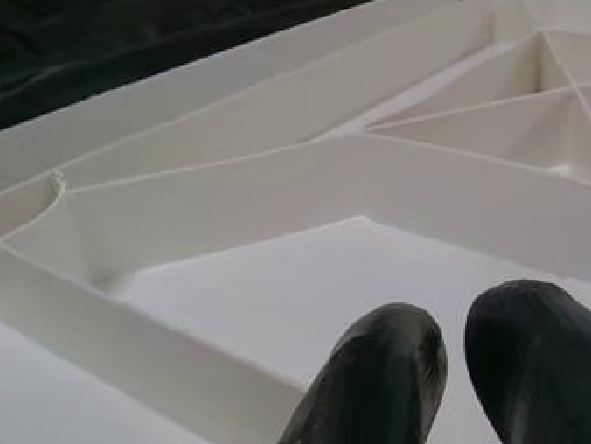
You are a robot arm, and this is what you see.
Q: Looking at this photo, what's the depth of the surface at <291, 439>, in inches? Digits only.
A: 2.7
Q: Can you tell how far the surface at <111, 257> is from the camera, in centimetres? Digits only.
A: 22.6
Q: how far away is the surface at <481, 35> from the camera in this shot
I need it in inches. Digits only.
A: 18.1
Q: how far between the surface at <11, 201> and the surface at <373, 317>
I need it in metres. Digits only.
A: 0.168
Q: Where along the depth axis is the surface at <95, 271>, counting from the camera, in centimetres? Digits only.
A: 22.1
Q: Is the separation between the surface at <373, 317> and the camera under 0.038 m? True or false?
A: false
